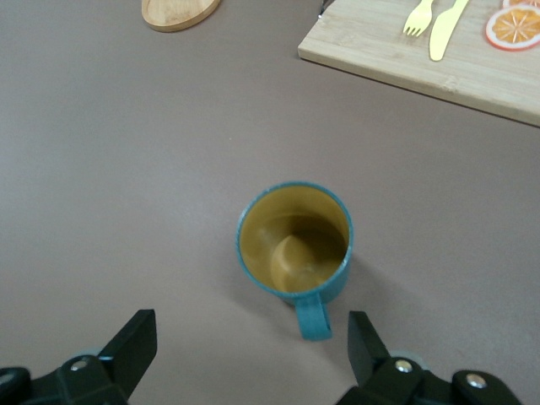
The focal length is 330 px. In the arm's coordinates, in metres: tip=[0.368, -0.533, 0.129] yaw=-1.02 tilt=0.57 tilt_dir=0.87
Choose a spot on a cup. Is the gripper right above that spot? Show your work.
Cup: pixel (294, 248)
Spot straight below the gripper: (294, 344)
Offset right in the picture ~ 0.004 m
Offset up in the picture ~ 0.087 m
Picture right, in the arm's axes = (cos(yaw), sin(yaw)) = (cos(-1.02), sin(-1.02)) = (0.523, -0.852)
Picture up, in the arm's axes = (-sin(yaw), cos(yaw)) = (0.852, 0.523)
Move = offset right * picture right + offset up * picture up = 0.004 * (0.523, -0.852) + 0.087 * (0.852, 0.523) = (0.076, 0.042) m
Target = tip + move = (0.368, -0.533) + (0.076, 0.042) = (0.444, -0.491) m
Length of the move = sqrt(0.076**2 + 0.042**2) = 0.087 m
Lined up (within 0.02 m)? 0.087 >= 0.02, so no
